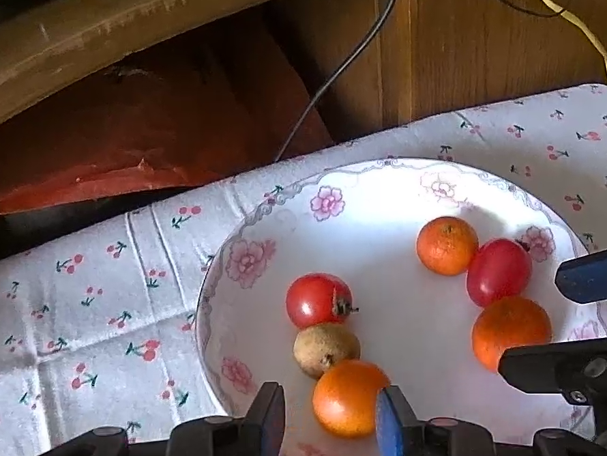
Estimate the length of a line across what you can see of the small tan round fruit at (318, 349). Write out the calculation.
Actual span ≈ 2.6 cm
Endpoints: (296, 361), (352, 333)
Span in pixels = √((352 − 296)² + (361 − 333)²) = 63 px
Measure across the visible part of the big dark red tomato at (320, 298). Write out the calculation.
Actual span ≈ 3.0 cm
Endpoints: (286, 304), (351, 293)
Span in pixels = √((351 − 286)² + (304 − 293)²) = 66 px
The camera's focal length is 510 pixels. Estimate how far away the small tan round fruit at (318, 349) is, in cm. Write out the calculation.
Depth = focal length × actual span / span in pixels = 510 × 2.6 / 63 = 21.0 cm
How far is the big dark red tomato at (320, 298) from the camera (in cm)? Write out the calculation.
Depth = focal length × actual span / span in pixels = 510 × 3.0 / 66 = 23.2 cm
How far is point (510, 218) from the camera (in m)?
0.252
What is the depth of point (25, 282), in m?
0.278
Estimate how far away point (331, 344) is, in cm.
20.5
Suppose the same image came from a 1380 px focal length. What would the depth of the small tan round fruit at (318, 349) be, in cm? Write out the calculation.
Depth = focal length × actual span / span in pixels = 1380 × 2.6 / 63 = 57.0 cm
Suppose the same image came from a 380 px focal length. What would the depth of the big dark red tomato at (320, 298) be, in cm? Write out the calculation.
Depth = focal length × actual span / span in pixels = 380 × 3.0 / 66 = 17.3 cm
